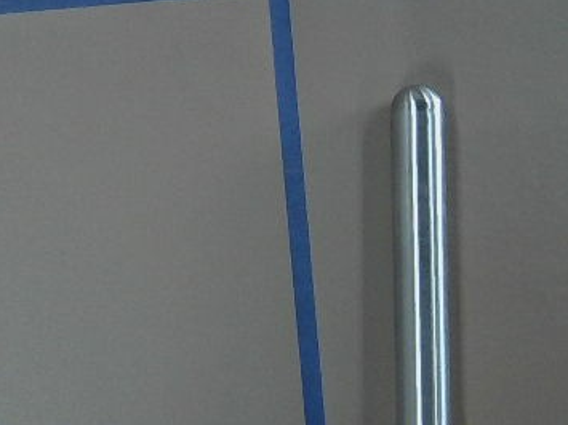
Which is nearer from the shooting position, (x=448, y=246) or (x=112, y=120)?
(x=112, y=120)

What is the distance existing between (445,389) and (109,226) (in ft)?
0.580

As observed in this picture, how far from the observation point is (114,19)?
34.5 centimetres

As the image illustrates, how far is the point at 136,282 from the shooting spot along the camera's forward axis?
0.362 meters

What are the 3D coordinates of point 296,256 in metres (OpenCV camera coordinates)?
(0.006, 0.021, 0.370)

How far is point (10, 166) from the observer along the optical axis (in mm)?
347

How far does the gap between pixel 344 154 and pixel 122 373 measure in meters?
0.153

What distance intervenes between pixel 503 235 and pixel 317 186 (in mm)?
95

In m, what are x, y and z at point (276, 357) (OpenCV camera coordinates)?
(-0.004, 0.071, 0.375)

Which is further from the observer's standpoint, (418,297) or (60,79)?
(418,297)

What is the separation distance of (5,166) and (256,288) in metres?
0.136

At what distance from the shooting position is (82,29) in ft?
1.128

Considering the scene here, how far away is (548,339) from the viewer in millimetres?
392

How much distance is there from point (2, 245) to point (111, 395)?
91 mm

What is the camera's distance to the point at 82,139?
35.0 centimetres

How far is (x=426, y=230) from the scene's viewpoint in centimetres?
36.5

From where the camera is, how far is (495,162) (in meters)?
0.378

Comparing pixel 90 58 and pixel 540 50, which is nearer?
pixel 90 58

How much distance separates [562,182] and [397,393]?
0.132m

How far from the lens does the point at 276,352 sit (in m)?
0.375

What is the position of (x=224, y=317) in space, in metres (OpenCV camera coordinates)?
(-0.029, 0.051, 0.369)
